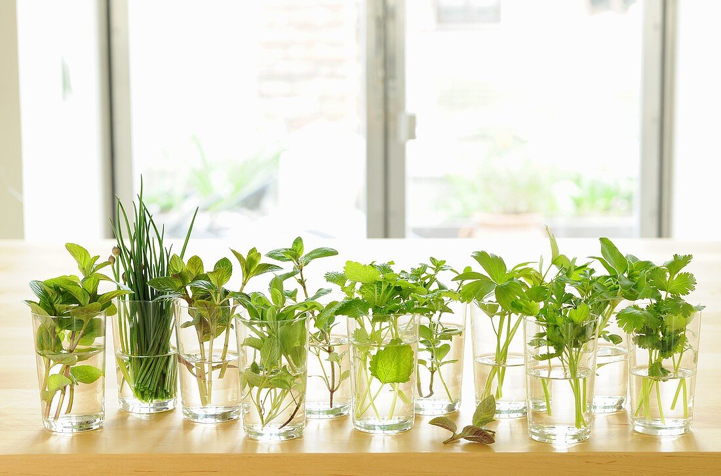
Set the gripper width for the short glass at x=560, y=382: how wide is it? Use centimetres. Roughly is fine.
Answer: I'd estimate 6 centimetres.
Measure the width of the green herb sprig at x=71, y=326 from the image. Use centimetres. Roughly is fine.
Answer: About 8 centimetres.
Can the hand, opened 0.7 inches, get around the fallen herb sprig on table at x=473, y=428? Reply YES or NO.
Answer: NO.
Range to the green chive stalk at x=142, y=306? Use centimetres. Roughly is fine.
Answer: Roughly 120 centimetres.
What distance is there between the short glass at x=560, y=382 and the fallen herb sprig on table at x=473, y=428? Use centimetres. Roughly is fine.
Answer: The distance is about 9 centimetres.
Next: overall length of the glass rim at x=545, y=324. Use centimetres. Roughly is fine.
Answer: It comes to about 7 centimetres.
